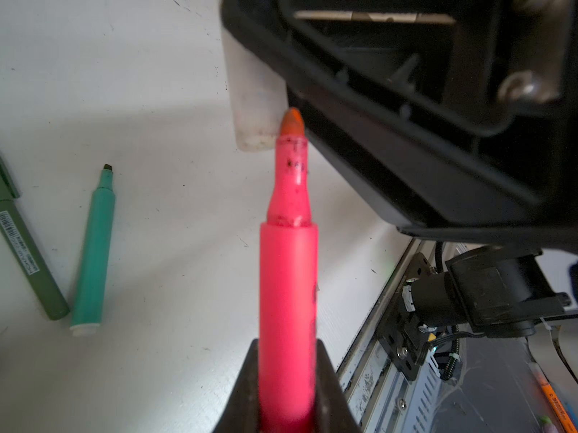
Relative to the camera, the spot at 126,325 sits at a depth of 6.6in.
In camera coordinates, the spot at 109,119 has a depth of 8.7in.
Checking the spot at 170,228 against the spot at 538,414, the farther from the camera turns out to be the spot at 538,414.
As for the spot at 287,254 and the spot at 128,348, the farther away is the spot at 128,348.
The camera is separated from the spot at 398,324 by 12.4in.
